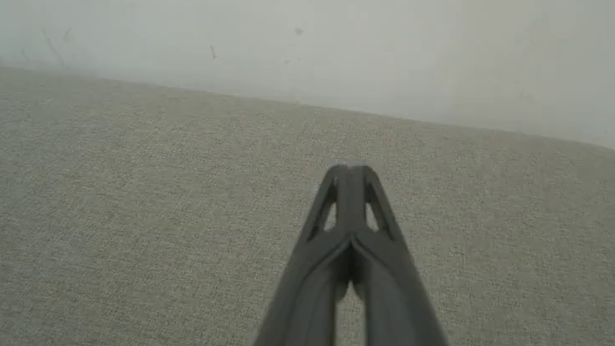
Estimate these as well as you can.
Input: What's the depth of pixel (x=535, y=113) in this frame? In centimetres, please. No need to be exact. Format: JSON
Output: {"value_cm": 53}
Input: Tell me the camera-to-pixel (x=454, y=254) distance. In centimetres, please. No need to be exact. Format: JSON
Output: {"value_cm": 29}
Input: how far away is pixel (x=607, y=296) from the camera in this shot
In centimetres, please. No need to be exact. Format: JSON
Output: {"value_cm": 27}
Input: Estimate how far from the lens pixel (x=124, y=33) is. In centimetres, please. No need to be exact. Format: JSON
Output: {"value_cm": 60}
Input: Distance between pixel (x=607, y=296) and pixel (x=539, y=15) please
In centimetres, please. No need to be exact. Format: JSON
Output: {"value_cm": 33}
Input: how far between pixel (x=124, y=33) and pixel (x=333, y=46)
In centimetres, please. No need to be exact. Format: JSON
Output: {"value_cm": 30}
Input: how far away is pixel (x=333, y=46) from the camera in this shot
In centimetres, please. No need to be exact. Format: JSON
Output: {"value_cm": 54}
